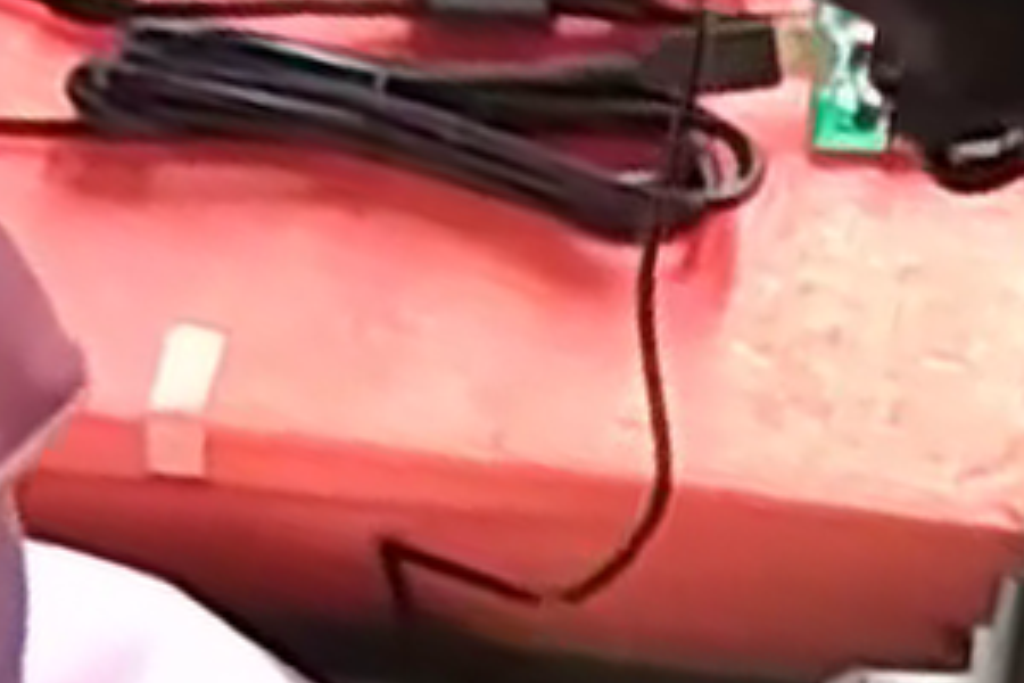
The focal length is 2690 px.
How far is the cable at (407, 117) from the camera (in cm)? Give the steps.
Endpoints: (104, 49), (760, 185)
True span ≈ 14.6 cm
Span in the image = √((760 - 104)² + (185 - 49)²) = 670 px
Distance from the camera = focal length · true span / span in the image = 2690 · 14.6 / 670 = 58.6 cm
